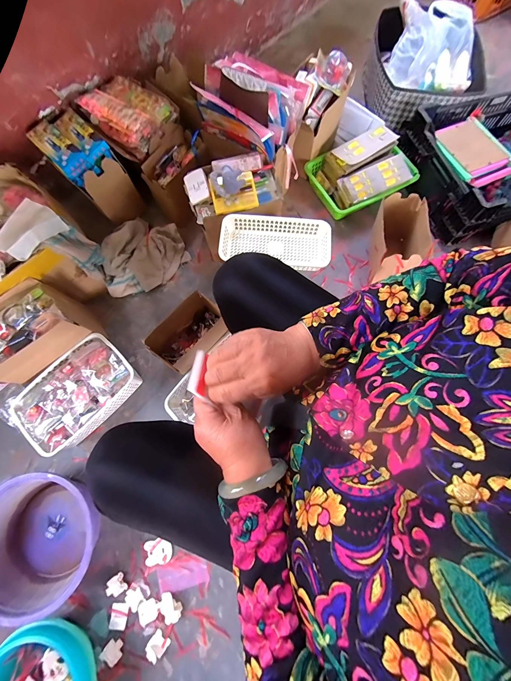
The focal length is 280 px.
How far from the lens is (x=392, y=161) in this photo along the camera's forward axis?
0.905m

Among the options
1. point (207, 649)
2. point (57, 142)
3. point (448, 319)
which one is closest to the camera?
point (448, 319)

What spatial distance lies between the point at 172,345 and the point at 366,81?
137.6 cm

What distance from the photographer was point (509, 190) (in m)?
0.946

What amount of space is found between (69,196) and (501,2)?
6.982 ft

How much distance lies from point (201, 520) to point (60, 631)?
1.930ft

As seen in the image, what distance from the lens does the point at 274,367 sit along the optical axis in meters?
0.275

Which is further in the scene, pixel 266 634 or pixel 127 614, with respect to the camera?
pixel 127 614

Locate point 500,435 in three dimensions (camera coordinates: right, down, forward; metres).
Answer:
(0.132, 0.051, 0.148)

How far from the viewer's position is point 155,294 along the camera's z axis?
899 millimetres

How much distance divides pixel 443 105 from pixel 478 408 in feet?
3.865

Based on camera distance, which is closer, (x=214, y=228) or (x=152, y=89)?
(x=214, y=228)

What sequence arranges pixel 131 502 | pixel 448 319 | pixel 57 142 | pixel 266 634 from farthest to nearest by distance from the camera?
pixel 57 142 → pixel 131 502 → pixel 266 634 → pixel 448 319

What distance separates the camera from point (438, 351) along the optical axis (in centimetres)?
20.3

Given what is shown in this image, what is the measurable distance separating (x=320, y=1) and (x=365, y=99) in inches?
27.76

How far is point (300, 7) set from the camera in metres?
1.280

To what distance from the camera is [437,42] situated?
924mm

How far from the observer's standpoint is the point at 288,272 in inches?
17.87

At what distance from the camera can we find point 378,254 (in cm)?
76.8

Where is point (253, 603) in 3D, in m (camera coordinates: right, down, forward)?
(-0.002, 0.234, 0.245)

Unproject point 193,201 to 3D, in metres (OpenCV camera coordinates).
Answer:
(-0.165, -0.373, 0.736)

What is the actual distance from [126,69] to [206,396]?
1185 millimetres

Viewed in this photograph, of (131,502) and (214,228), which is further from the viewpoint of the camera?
(214,228)
